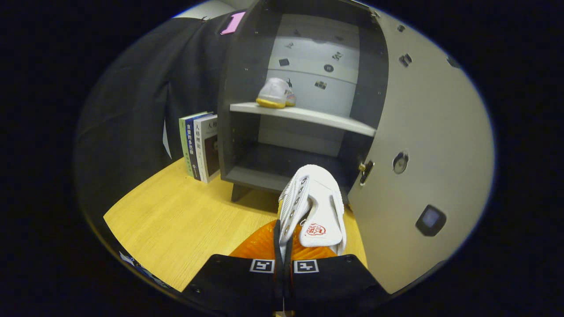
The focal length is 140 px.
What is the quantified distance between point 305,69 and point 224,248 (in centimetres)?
69.0

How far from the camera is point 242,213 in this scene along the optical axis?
387 mm

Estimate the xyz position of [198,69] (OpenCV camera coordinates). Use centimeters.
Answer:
(-41.6, -52.1, 44.0)

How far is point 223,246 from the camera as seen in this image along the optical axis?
27.1 cm

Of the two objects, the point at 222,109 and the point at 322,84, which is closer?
the point at 222,109

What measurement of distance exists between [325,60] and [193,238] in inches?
30.83

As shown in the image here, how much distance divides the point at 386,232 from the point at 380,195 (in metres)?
0.08

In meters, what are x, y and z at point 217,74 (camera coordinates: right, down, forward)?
(-0.294, -0.449, 0.456)

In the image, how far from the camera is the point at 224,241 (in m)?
0.29

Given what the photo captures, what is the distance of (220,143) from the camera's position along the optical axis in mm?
300

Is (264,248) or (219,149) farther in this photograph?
(219,149)

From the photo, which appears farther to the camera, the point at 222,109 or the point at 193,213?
the point at 193,213

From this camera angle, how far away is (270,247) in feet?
0.30

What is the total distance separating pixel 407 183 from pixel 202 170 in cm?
55.2

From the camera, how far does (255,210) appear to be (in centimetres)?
40.3

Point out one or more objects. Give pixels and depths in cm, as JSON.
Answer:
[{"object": "open shoe cabinet", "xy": [246, 132], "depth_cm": 43.3}]

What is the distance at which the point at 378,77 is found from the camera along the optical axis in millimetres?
252

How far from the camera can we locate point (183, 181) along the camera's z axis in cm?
46.8
